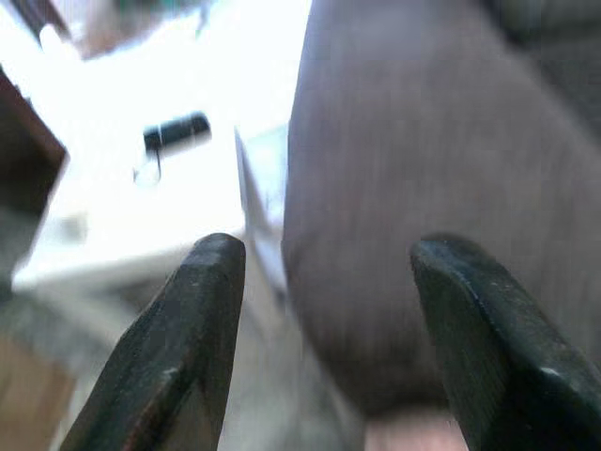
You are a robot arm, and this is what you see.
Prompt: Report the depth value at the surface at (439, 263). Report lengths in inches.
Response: 3.3 in or so.

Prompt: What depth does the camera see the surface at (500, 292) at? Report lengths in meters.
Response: Close to 0.067 m.

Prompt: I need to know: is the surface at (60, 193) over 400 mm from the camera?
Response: Yes.

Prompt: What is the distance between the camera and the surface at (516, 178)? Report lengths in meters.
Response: Looks like 0.222 m.

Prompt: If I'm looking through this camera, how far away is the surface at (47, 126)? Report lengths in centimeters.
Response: I'd say 74.3 cm.

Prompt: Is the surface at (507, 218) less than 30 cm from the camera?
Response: Yes.

